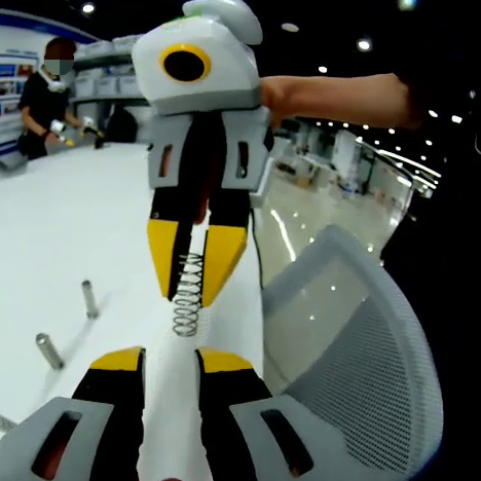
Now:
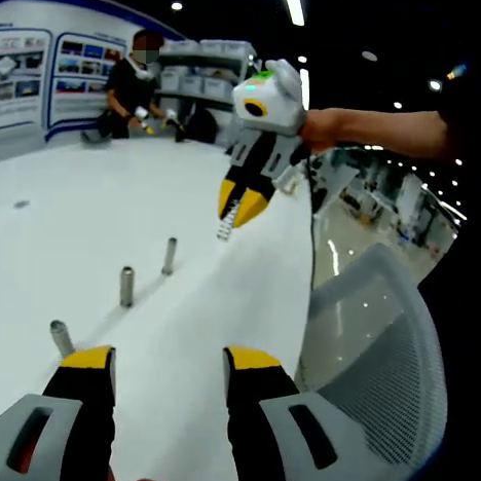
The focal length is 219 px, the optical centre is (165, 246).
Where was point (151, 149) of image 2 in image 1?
[71, 163]
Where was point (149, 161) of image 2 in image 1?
[67, 178]
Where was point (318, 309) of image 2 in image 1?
[273, 308]
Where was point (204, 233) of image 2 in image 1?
[129, 253]
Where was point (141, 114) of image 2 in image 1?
[57, 128]
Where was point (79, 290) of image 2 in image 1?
[11, 358]
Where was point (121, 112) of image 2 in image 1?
[37, 130]
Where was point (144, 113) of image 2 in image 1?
[60, 126]
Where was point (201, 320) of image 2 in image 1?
hidden
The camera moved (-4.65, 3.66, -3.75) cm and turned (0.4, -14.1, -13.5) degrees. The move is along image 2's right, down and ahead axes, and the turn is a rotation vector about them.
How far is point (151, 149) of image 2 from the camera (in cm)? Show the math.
In image 1: (71, 163)
Lens distortion: too large to triangulate
Depth by eye ≈ 108.7 cm
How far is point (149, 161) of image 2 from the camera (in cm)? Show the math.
In image 1: (67, 178)
Lens distortion: too large to triangulate
Depth by eye ≈ 84.5 cm
